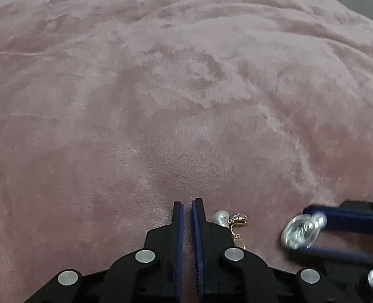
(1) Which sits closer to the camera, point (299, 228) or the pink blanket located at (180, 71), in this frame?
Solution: point (299, 228)
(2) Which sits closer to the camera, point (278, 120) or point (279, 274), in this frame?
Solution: point (279, 274)
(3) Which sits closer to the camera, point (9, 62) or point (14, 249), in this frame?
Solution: point (14, 249)
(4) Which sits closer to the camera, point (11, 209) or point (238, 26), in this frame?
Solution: point (11, 209)
